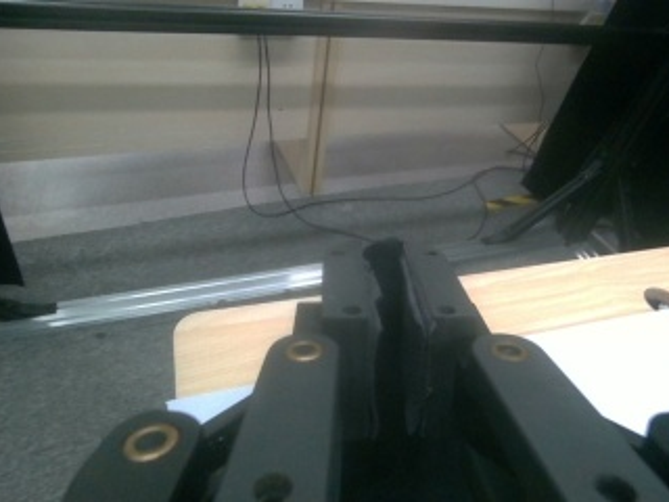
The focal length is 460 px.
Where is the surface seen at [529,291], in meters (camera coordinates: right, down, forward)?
(0.224, 0.047, 0.517)

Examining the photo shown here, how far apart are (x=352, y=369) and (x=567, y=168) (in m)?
1.721

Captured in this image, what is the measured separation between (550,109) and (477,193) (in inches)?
17.51

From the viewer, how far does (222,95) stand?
1.286 m

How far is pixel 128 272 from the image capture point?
1.296 meters

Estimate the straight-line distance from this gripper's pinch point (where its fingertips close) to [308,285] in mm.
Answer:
1242

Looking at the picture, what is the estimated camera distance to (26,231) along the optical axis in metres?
1.365

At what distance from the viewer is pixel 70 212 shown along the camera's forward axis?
4.752 ft

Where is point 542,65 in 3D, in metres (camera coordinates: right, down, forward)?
(0.758, -0.675, 1.638)

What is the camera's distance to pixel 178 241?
4.640 ft

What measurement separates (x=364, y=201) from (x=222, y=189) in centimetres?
51.9

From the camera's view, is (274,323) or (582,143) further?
(582,143)

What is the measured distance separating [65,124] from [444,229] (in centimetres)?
121.9

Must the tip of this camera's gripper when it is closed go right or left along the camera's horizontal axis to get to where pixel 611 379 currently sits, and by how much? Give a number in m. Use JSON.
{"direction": "right", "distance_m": 0.245}

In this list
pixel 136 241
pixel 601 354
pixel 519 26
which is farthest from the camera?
pixel 136 241

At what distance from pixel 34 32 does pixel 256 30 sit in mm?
586

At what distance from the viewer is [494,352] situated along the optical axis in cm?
7.0

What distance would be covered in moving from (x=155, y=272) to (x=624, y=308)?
3.824 ft

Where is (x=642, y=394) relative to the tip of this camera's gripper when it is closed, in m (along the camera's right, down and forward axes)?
(0.269, 0.122, 0.292)

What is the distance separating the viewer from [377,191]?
5.743ft

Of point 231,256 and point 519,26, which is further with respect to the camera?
point 231,256

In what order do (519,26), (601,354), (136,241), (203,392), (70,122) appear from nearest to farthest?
1. (203,392)
2. (601,354)
3. (519,26)
4. (70,122)
5. (136,241)

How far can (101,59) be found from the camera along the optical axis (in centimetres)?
111.6

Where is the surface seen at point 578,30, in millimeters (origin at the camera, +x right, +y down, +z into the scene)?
(596, -540, 1098)

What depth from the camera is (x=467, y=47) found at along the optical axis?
148.1cm

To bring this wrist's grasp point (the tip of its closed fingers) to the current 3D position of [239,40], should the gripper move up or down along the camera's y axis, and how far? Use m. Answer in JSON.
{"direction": "up", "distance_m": 0.567}

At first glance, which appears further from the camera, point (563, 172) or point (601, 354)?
point (563, 172)
